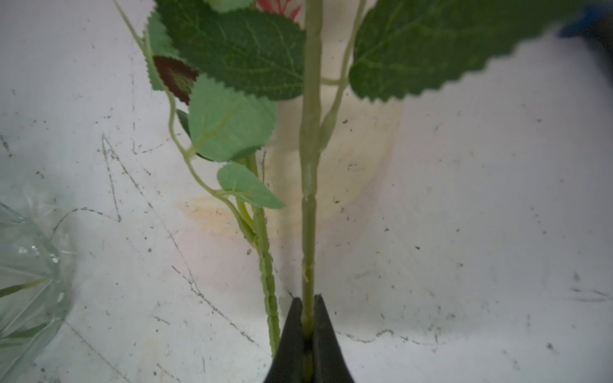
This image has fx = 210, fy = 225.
<question>For my depth test, please say which of point column 383, row 272 and point column 80, row 50 is the farther object.</question>
<answer>point column 80, row 50</answer>
<question>From the viewpoint of this shot, is point column 466, row 102 under 0.07 meters away?</question>
<answer>no</answer>
<question>Estimate the distance from the camera to point column 485, row 306. No need to be exact.</question>
<answer>0.10 meters</answer>
<question>How far away from the viewer does point column 535, row 131 sit? No need to be exact.</question>
<answer>0.09 meters</answer>
<question>Say the depth of point column 298, row 255. No need to be exact.</question>
<answer>0.11 meters</answer>
<question>camera to point column 512, row 187 distance pls
No need to be exact.</question>
<answer>0.10 meters</answer>
